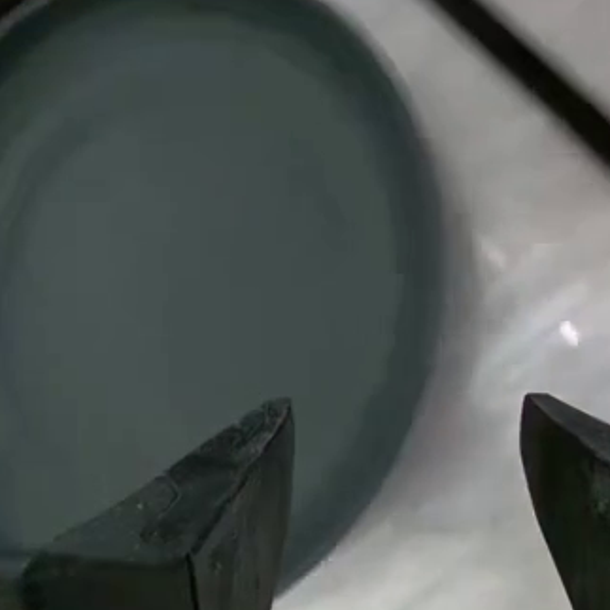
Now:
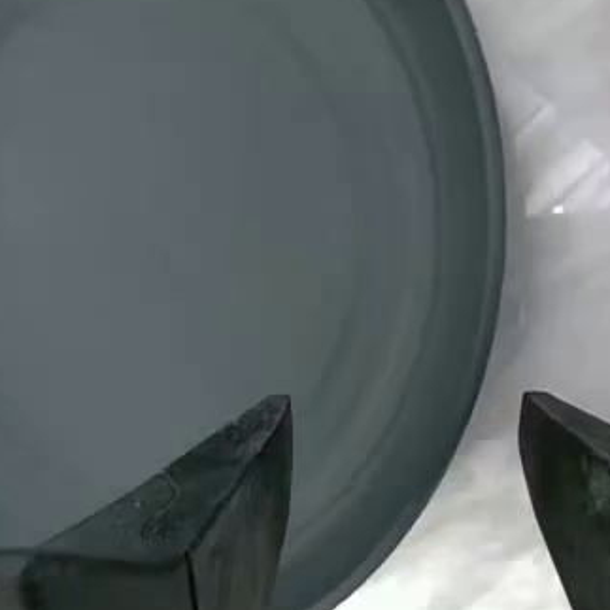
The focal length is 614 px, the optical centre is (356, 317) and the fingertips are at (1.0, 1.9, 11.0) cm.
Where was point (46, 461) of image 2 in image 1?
[61, 470]
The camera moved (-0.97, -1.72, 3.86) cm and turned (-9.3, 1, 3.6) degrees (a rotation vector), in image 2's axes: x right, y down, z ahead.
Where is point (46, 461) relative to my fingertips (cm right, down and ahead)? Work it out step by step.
Match in image 1: (61, 470)
Lens distortion: small
Corrected for the turn = (61, 470) rotated by (9.3, -1, -3.6) degrees = (63, 386)
Parallax in y = 386 - 461 = -75 px
Pixels from centre = 386 - 317 = 69 px
Depth = (focal length × move down - pixels from centre × move ahead) / parallax = (614 × (-1.72) - 69 × 3.86) / (-75) = (-1056.08 - 266.34) / (-75) = -1322.42 / (-75) = 17.6 cm
Right of the camera = (x - centre x) × depth / focal length = (46 - 356) × 17.6 / 614 = -8.9 cm
Down from the camera = (y - centre y) × depth / focal length = (461 - 317) × 17.6 / 614 = 4.1 cm
Offset = (right, down, depth) - fingertips = (-8.9, 4.1, 17.6) - (1.0, 1.9, 11.0) = (-9.9, 2.2, 6.6) cm
Between the fingers? no
